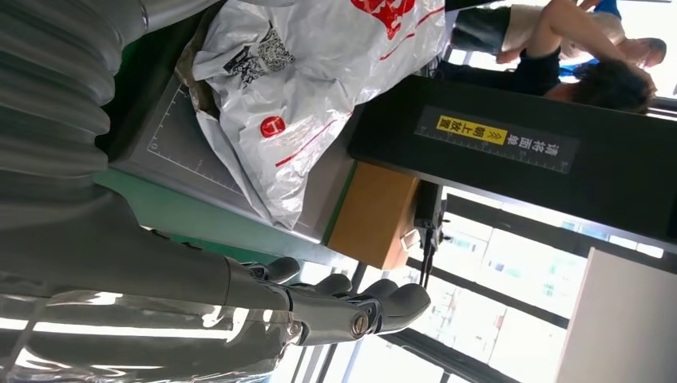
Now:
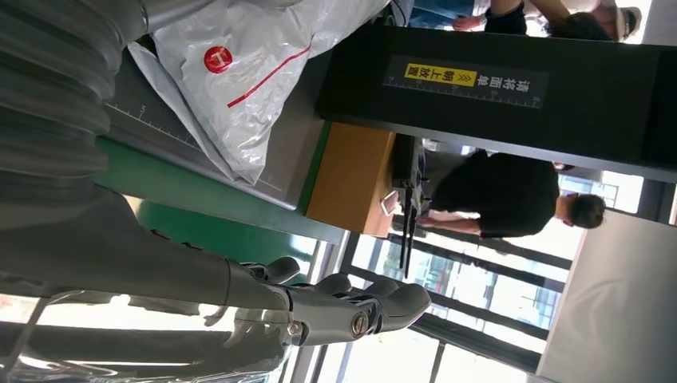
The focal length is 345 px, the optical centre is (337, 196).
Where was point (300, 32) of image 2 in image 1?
[346, 99]
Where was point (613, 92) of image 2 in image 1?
[642, 165]
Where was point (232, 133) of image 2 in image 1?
[276, 187]
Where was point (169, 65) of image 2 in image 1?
[229, 129]
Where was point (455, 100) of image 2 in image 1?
[484, 156]
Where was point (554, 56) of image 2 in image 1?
[587, 123]
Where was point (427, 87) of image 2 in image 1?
[457, 140]
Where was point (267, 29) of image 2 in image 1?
[319, 100]
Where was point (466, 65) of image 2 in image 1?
[498, 123]
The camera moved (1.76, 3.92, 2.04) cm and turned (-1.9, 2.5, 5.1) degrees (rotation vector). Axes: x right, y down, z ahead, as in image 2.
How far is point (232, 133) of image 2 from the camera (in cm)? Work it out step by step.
Match in image 1: (276, 187)
Lens distortion: small
Without the rotation = (276, 187) rotated by (1.9, -2.5, -5.1) degrees = (259, 182)
Disparity in y = 182 - 133 = 49 px
Pixels from centre = 182 - 196 = -14 px
Depth = (focal length * move down - pixels from centre * move ahead) / disparity = (345 * 3.92 - (-14) * 2.04) / 49 = (1352.4 - (-28.56)) / 49 = 1380.96 / 49 = 28.2 cm
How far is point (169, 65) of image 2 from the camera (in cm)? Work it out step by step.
Match in image 1: (229, 129)
Lens distortion: small
Without the rotation = (229, 129) rotated by (1.9, -2.5, -5.1) degrees = (205, 127)
Disparity in y = 127 - 65 = 62 px
Pixels from centre = 127 - 196 = -69 px
Depth = (focal length * move down - pixels from centre * move ahead) / disparity = (345 * 3.92 - (-69) * 2.04) / 62 = (1352.4 - (-140.76)) / 62 = 1493.16 / 62 = 24.1 cm
